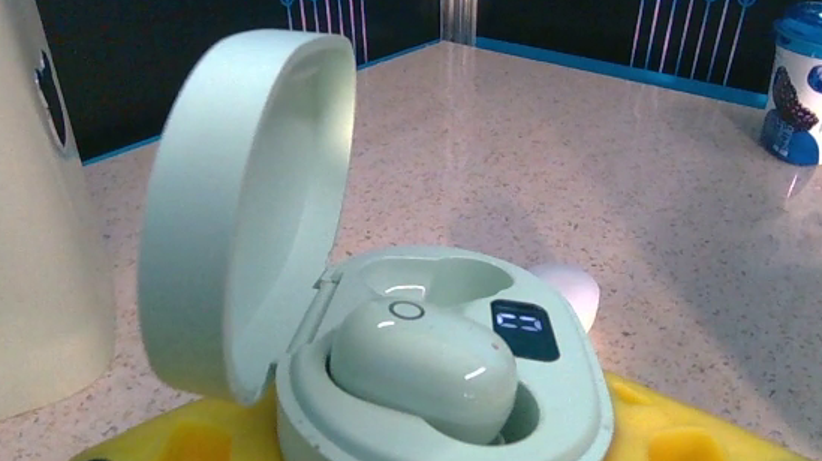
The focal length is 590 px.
Operator: Which side of the seated earbud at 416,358 is the charging case at 244,298 on in the image, left or right?
Robot: Left.
Operator: Would a 1 in gap between the fingers be too small for the seated earbud? (yes/no)
Robot: No.
